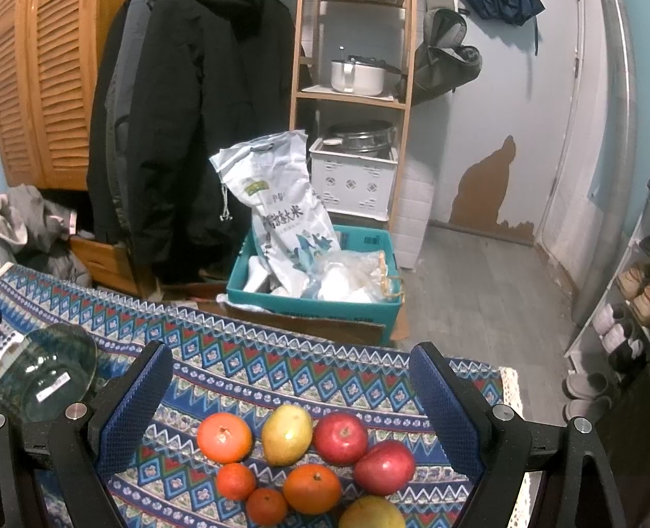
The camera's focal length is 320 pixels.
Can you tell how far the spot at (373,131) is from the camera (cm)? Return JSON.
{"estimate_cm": 83.5}
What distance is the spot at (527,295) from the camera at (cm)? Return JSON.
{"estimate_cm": 125.1}
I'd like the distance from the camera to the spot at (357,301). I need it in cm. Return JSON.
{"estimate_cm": 63.6}
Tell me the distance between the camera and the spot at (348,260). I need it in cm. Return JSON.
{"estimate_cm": 63.1}
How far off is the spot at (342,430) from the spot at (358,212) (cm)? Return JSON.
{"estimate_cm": 59.9}
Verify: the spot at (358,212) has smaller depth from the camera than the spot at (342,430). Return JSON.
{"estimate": false}
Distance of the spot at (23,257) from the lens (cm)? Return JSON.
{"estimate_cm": 69.8}
